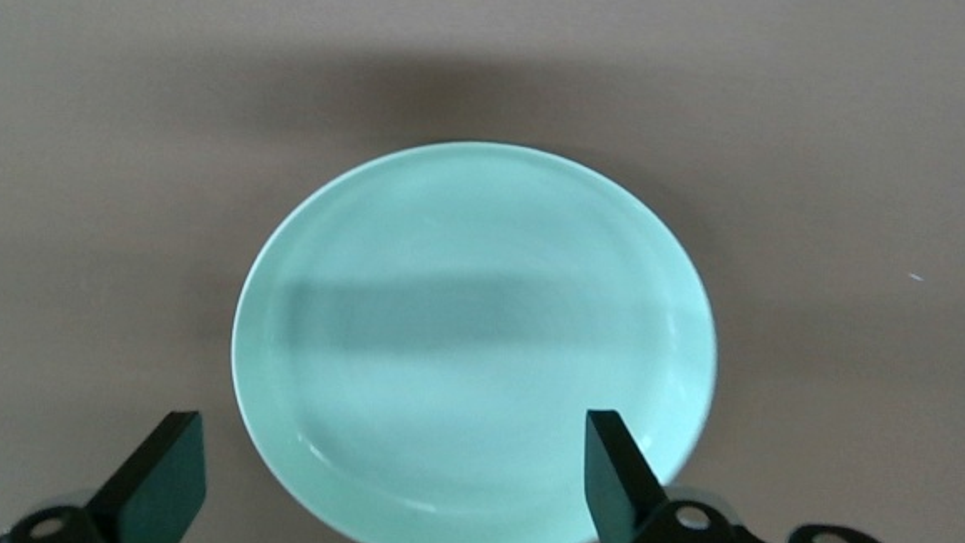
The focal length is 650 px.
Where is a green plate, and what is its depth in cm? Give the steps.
Position in the image: (458, 298)
Endpoints: (293, 493), (650, 211)
Apparent span = sqrt((650 - 293)^2 + (493 - 211)^2) = 455 px
Actual span: about 18.2 cm
Distance from the camera = focal length * actual span / apparent span = 650 * 18.2 / 455 = 26.0 cm
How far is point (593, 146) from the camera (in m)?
0.242
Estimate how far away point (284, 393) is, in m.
0.264
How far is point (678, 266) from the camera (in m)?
0.238
